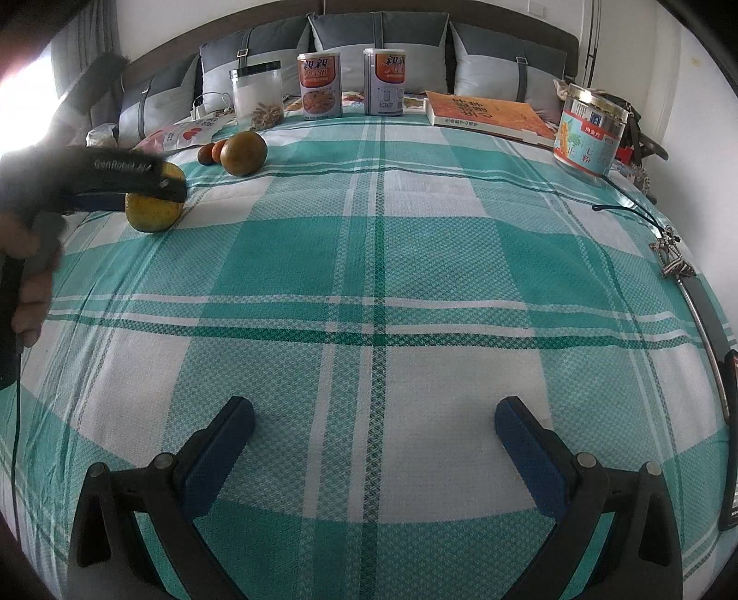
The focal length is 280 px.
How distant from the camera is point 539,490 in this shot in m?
0.063

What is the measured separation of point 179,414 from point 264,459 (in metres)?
0.049

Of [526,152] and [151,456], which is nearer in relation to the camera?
[151,456]

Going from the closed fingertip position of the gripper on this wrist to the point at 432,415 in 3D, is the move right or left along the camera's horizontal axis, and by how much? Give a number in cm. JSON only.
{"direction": "right", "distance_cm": 2.2}

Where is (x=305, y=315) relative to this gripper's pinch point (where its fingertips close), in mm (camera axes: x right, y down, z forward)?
(-34, -37, 7)

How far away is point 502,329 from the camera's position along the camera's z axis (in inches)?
5.11

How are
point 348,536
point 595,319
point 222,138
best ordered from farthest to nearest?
point 222,138 > point 595,319 > point 348,536

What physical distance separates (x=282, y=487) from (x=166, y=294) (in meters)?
0.138

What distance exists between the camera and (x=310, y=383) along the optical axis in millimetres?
116

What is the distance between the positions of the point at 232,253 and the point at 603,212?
1.129ft

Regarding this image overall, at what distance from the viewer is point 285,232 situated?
176mm

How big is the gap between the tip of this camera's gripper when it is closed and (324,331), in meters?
0.038

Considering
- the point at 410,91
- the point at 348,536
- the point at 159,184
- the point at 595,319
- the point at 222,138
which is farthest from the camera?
the point at 410,91

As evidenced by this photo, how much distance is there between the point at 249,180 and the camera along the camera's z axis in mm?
230

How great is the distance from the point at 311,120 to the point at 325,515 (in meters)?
0.470

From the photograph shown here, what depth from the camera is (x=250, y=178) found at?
0.763ft

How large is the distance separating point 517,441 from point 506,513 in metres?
0.031

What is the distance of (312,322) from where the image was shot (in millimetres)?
134

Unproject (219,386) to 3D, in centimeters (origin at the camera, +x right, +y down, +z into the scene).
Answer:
(-7.0, 3.1, 11.4)

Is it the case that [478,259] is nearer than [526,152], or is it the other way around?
[478,259]

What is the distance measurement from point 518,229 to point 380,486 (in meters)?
0.183

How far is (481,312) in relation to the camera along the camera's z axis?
13.6 cm

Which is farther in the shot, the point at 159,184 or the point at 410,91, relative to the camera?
the point at 410,91

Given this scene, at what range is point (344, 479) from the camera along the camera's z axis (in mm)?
92

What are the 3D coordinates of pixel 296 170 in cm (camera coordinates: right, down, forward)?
(-7.2, -13.8, 23.6)

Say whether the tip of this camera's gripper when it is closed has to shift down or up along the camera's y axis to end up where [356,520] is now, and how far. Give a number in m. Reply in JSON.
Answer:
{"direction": "down", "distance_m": 0.036}

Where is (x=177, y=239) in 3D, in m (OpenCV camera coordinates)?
(-0.155, -0.062, 0.181)
